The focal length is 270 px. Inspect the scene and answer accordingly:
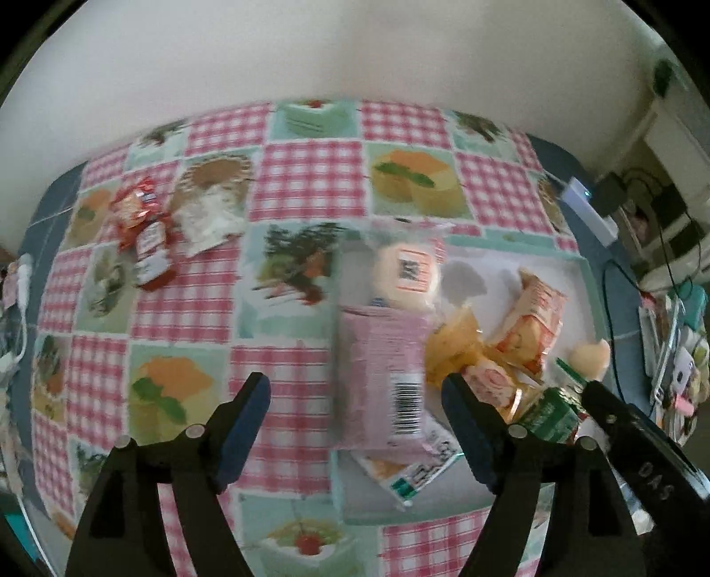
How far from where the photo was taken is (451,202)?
0.909ft

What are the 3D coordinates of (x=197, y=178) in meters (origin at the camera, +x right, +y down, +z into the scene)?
(-0.194, -0.157, 0.273)

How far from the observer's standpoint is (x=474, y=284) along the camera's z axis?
241mm

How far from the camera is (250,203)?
0.262 m

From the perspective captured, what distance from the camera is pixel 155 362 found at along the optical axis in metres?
0.201

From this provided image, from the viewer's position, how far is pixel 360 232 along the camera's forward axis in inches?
8.63

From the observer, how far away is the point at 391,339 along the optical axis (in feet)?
0.543

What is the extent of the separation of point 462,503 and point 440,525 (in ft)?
0.088

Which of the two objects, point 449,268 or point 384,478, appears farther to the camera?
point 449,268

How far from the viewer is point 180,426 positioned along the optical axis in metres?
0.185

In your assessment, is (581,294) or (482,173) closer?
(581,294)

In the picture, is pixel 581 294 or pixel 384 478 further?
pixel 581 294

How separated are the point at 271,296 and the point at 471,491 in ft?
0.801

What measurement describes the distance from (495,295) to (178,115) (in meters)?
0.542

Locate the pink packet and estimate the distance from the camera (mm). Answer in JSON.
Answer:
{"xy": [381, 377], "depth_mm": 157}

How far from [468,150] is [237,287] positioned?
33.6 centimetres

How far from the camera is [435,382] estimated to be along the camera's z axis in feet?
0.583

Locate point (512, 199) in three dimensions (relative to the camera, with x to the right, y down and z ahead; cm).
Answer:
(20.5, -13.5, 29.0)

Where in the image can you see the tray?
(593, 284)
